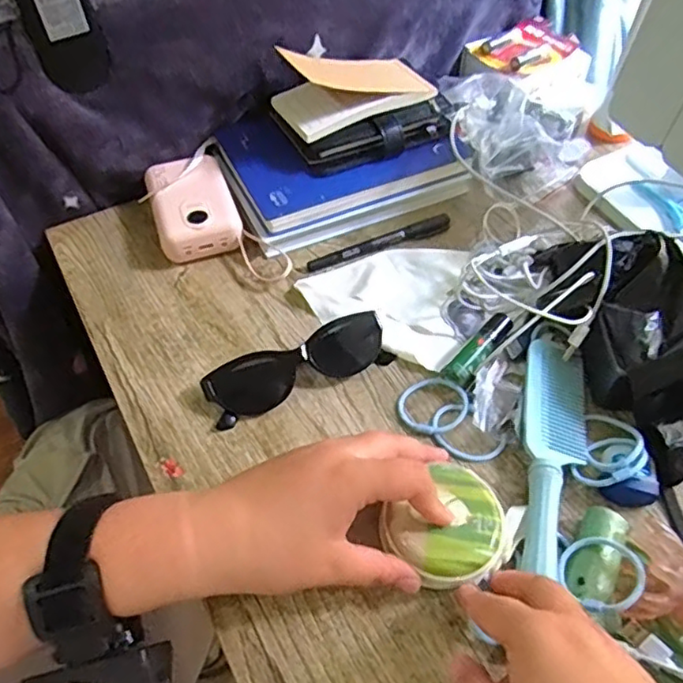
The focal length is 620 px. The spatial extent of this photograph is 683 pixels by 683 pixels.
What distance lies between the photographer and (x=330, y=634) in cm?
35.6

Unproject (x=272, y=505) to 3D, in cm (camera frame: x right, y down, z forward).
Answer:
(-3.6, 8.6, 32.3)

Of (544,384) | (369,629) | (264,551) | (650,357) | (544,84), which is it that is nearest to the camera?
(264,551)

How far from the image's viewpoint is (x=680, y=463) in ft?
1.296

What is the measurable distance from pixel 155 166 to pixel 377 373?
284mm

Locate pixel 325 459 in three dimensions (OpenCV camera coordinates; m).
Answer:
(-0.009, 0.064, 0.334)

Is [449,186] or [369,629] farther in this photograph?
[449,186]

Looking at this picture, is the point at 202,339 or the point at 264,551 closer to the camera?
the point at 264,551

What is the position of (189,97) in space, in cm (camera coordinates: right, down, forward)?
(-13.3, -21.4, 54.5)

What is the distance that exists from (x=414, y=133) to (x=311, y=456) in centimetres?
35.1

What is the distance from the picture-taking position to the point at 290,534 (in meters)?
0.317

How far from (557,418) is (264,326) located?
23.2 cm

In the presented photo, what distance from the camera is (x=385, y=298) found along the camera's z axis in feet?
1.664

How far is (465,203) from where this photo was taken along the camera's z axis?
0.591 metres

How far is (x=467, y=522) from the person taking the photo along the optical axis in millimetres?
363

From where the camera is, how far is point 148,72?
515 mm

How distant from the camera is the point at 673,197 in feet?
1.849

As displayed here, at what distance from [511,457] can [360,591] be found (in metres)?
0.137

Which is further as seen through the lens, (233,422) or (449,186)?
(449,186)

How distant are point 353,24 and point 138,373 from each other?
0.376 m

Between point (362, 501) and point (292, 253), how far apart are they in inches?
11.04

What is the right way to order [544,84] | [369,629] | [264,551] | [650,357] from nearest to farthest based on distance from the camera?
[264,551] < [369,629] < [650,357] < [544,84]

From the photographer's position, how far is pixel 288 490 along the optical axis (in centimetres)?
32.6
